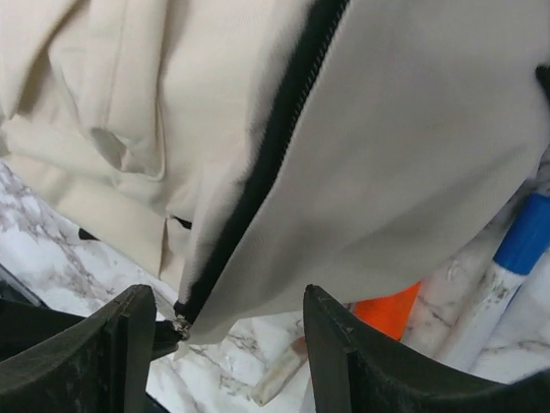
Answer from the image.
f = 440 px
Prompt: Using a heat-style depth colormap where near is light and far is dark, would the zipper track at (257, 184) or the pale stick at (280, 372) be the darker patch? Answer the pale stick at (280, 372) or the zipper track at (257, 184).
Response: The pale stick.

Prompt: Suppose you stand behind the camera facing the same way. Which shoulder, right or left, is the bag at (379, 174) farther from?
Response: Left.

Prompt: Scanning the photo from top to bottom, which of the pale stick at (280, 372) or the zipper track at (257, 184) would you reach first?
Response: The zipper track.

